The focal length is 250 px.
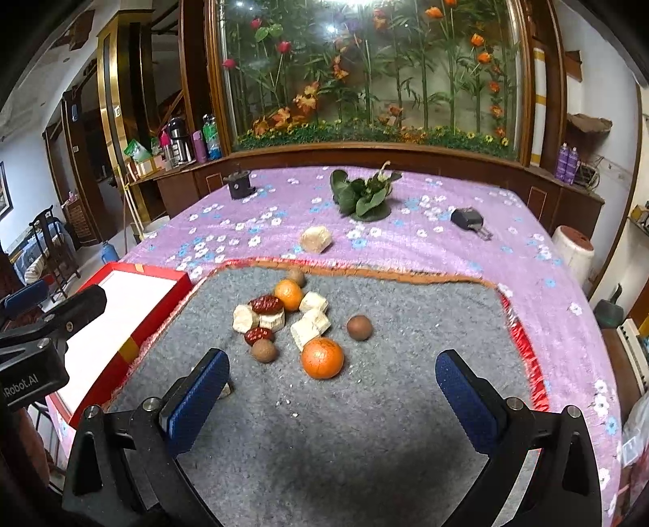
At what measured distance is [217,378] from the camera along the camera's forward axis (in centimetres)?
9.3

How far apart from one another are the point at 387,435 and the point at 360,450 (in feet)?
0.08

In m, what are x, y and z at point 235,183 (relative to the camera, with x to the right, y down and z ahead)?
(-0.240, -0.238, 0.559)

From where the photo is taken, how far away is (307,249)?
35.3 cm

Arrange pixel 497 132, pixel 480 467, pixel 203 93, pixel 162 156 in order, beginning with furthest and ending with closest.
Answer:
1. pixel 162 156
2. pixel 203 93
3. pixel 497 132
4. pixel 480 467

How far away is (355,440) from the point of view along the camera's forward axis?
155mm

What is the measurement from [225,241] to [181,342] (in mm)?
227

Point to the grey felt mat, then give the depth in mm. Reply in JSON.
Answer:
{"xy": [406, 385], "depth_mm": 188}

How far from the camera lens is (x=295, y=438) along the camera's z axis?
0.16m

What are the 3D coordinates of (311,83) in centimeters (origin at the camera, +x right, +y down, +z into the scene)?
(-11.0, -108.4, 107.1)

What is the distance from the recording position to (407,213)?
17.57 inches

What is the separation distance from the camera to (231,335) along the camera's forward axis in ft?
0.79

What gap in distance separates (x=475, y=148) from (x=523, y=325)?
1.29m

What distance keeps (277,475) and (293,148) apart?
56.88 inches

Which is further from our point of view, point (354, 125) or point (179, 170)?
point (179, 170)

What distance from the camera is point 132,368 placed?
0.20m

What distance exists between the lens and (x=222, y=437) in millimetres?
155
